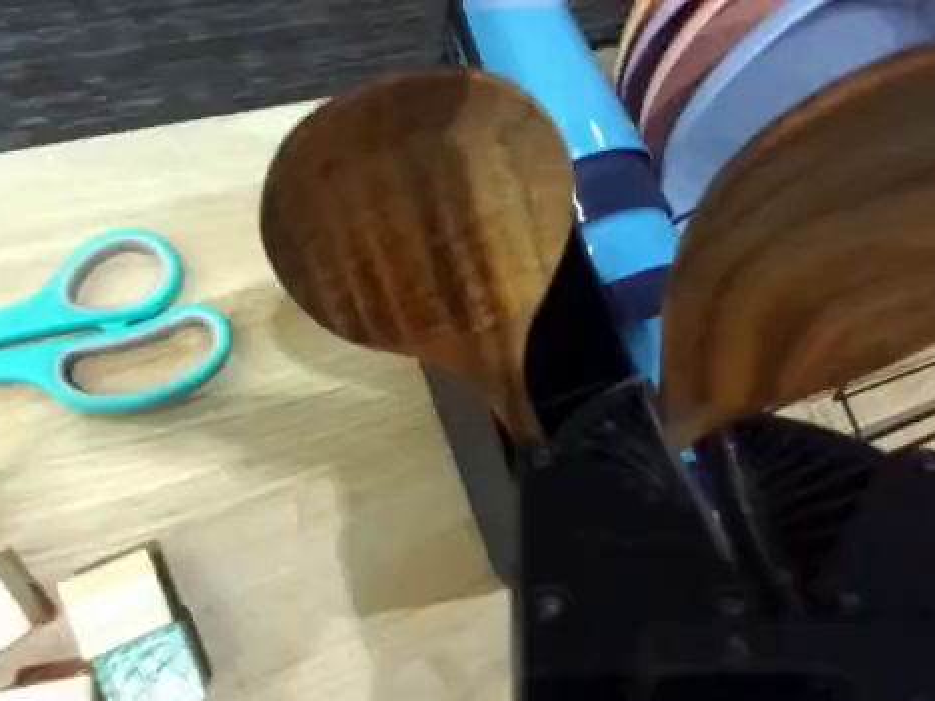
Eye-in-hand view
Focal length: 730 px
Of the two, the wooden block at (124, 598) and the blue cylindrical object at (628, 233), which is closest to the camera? the wooden block
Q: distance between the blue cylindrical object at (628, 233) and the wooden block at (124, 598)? about 241 mm
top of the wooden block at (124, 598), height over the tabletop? about 31 mm
